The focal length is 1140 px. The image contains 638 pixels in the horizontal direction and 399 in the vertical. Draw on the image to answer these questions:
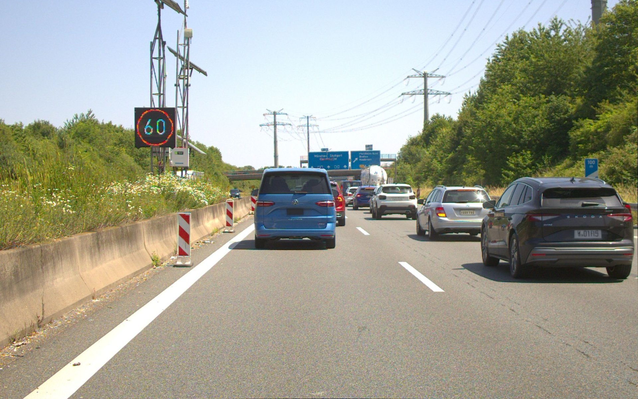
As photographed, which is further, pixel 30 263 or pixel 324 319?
pixel 324 319

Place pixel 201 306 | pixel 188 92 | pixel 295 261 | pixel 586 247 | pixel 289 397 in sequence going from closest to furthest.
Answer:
pixel 289 397 → pixel 201 306 → pixel 586 247 → pixel 295 261 → pixel 188 92

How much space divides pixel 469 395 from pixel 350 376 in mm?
1223

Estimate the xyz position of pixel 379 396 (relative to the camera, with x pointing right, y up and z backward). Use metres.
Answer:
(0.45, -1.43, -8.16)

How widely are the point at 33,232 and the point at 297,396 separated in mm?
5053

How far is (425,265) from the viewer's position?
835 inches

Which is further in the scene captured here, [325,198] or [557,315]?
[325,198]

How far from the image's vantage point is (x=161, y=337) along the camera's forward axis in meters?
11.1

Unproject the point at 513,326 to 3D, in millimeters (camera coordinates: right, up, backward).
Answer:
(2102, -1386, -12184)

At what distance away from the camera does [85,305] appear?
528 inches

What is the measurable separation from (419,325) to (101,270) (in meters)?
5.11

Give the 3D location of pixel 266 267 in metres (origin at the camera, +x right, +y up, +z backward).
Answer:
(-0.91, -1.29, -20.64)

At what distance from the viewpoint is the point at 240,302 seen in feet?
47.5

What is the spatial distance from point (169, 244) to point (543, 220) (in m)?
8.24

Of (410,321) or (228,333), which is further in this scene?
(410,321)

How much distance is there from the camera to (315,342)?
10947mm

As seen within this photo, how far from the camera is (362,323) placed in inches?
489

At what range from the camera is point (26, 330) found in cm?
1080

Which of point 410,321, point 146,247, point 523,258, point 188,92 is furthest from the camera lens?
point 188,92

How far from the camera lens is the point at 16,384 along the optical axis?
8.57 metres

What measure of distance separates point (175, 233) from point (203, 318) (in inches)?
437

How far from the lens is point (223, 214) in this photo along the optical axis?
3651 centimetres

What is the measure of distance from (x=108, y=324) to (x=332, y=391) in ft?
14.7
